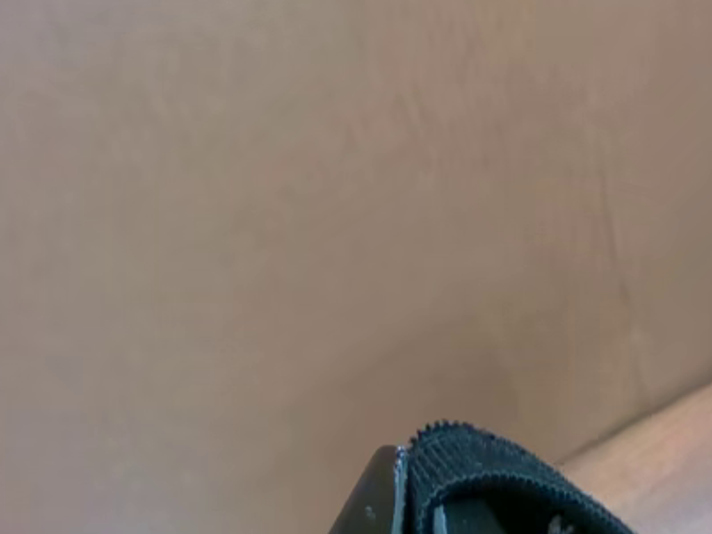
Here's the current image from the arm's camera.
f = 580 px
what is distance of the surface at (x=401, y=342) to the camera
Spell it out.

Forty-nine centimetres

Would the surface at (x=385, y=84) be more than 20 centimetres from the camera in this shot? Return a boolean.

True

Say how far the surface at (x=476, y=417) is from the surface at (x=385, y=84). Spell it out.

Thirty-six centimetres

